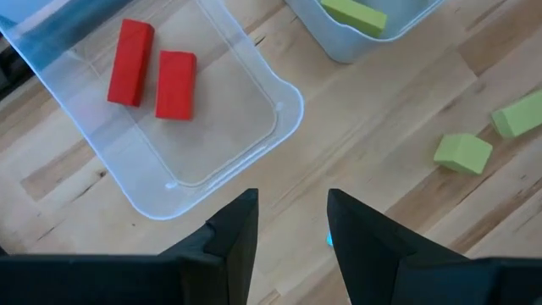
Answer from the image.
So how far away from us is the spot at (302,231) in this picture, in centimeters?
about 27.4 cm
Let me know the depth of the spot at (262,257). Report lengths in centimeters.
about 27.2 cm
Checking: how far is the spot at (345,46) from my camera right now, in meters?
about 0.231 m
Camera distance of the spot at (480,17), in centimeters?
about 28.3 cm
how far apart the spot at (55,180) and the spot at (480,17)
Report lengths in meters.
about 0.458 m
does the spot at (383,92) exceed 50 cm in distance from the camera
no
